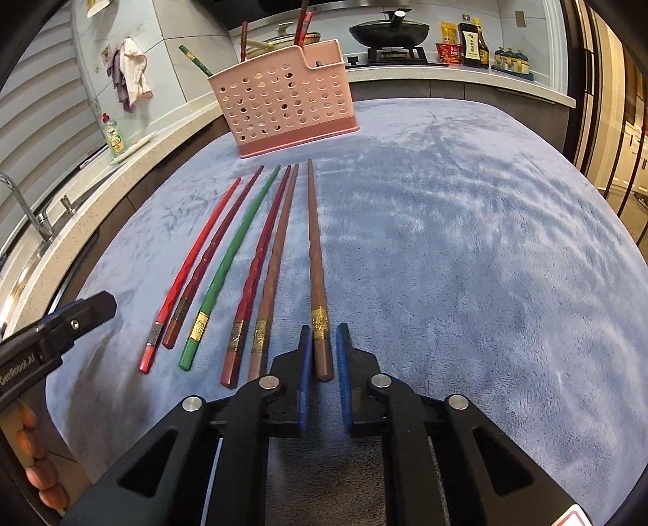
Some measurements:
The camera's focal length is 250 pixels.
**Question:** From this vantage point, how far off is the lighter brown chopstick seen at (274, 264)? I need it in centimeters.
**Answer:** 16.5

**Question:** From this vantage point, how far off is the spot at (487, 166)? I need it in centimeters.
**Answer:** 19.5

**Question:** From this vantage point, how far off is the spot at (127, 299)? I need it in centimeters.
**Answer:** 18.9

